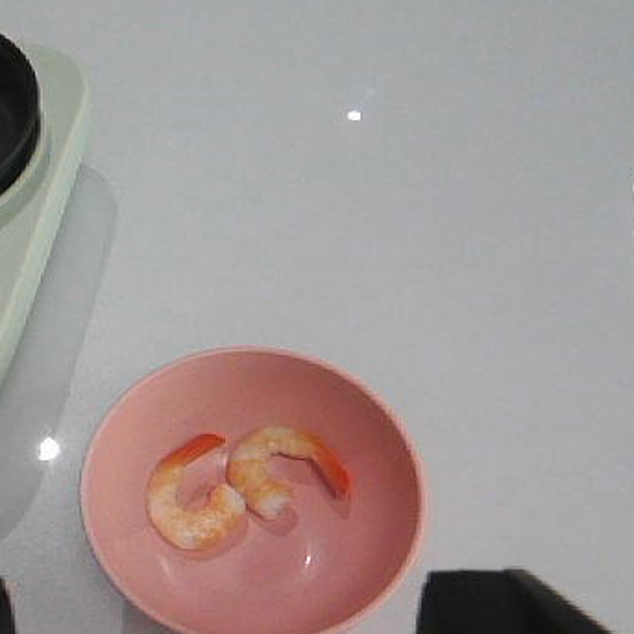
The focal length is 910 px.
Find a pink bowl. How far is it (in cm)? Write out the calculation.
Location: (289, 583)
Endpoints: (113, 409), (393, 589)
Size in pixels = √((393 − 113)² + (589 − 409)²) = 333 px
Real size ≈ 13.2 cm
Depth = focal length × real size / size in pixels = 910 × 13.2 / 333 = 36.1 cm
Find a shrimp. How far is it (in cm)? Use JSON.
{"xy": [191, 529], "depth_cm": 39.1}
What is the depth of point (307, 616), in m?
0.366
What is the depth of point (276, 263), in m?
0.505
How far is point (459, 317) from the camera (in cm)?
48.2
